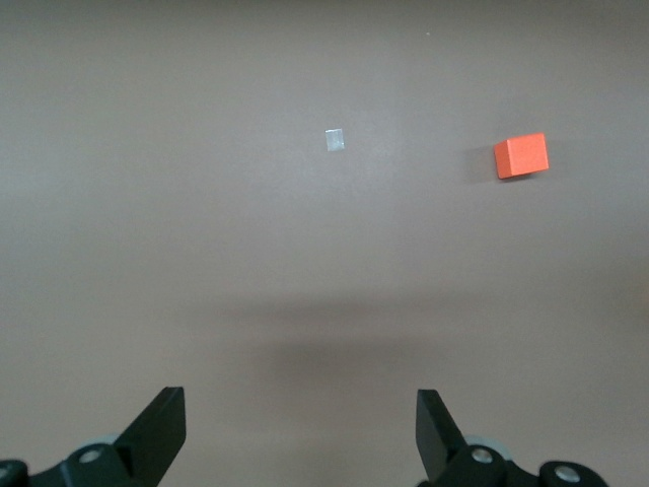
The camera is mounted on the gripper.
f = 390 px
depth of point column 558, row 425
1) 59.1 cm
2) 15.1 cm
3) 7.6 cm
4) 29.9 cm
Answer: 1
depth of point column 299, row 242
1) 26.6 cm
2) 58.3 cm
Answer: 2
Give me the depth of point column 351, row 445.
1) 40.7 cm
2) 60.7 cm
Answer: 2
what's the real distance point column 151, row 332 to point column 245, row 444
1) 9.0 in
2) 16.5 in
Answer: 1
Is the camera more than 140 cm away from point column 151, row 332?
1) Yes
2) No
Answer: 2
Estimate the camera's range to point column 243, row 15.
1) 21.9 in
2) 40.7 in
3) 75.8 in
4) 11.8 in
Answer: 1
